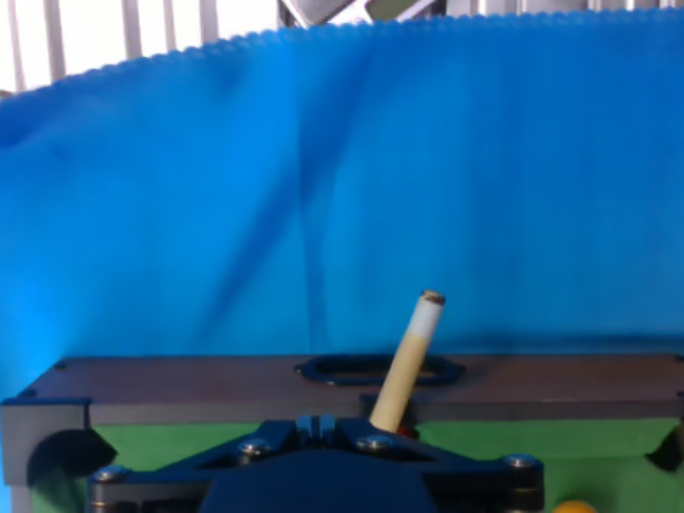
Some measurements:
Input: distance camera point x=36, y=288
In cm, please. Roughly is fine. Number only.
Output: 35
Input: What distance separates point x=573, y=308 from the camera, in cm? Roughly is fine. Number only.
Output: 36
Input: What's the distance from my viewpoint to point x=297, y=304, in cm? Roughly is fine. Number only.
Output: 36
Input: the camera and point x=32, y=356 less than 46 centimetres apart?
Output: yes
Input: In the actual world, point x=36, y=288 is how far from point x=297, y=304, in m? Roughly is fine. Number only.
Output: 0.14
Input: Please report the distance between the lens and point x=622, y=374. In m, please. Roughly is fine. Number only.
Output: 0.33
